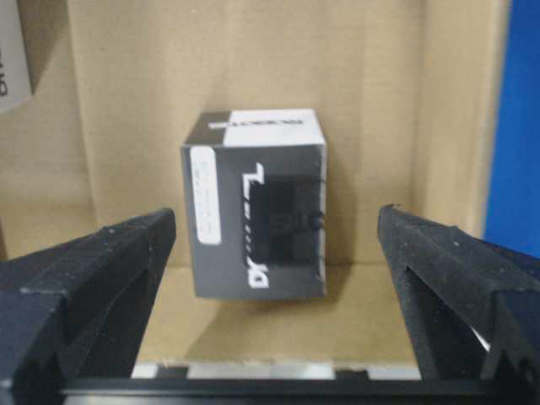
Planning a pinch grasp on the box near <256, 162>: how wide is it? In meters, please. 0.046 m.
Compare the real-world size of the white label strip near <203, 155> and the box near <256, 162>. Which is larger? The box.
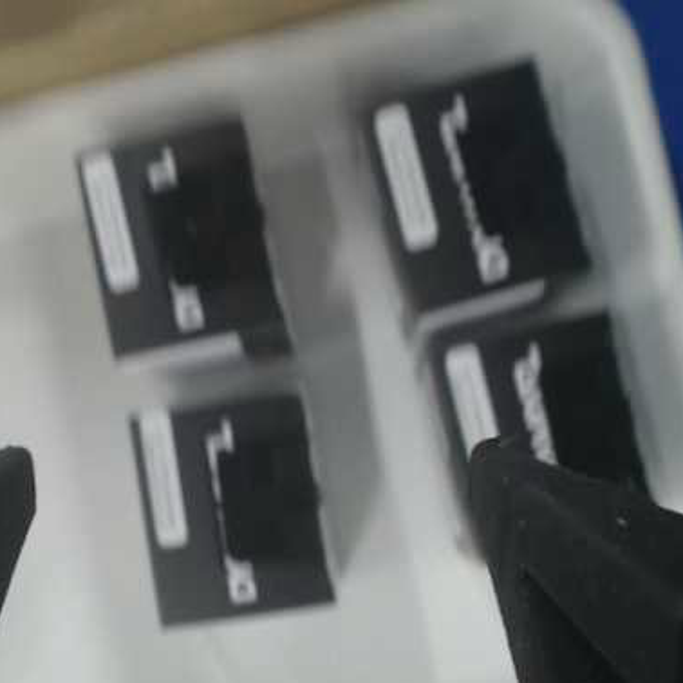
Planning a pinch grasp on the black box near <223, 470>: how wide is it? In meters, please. 0.046 m.
